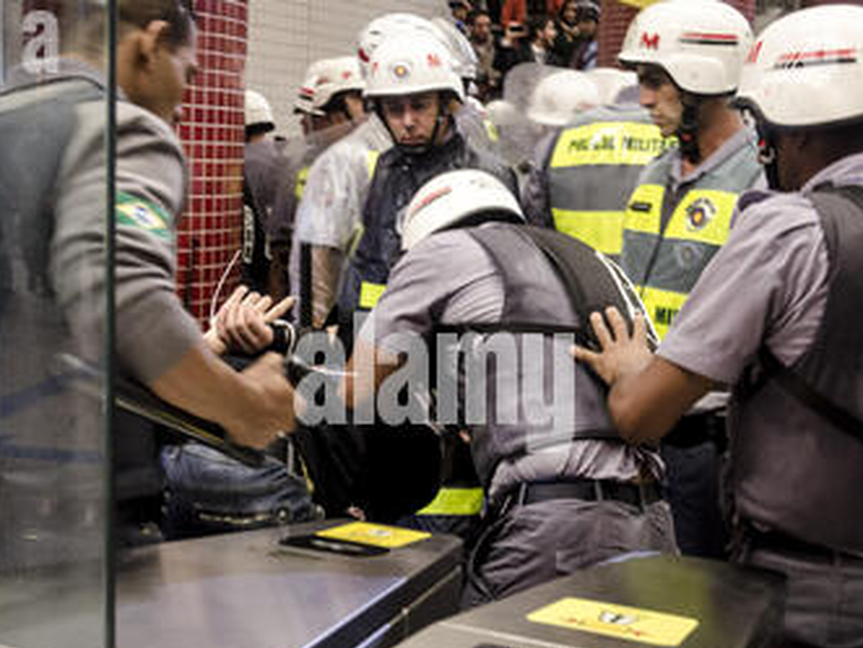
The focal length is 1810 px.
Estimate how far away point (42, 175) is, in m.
1.704
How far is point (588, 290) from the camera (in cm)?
272.8
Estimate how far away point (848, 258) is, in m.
2.321
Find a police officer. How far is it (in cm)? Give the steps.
Position in the image: (534, 446)
Edges: (425, 186), (586, 566)
Size in pixels = √((586 − 425)² + (566 − 186)²) = 413 px
True size ≈ 62.3 cm
Depth = focal length × true size ÷ size in pixels = 1810 × 62.3 ÷ 413 = 273.0 cm
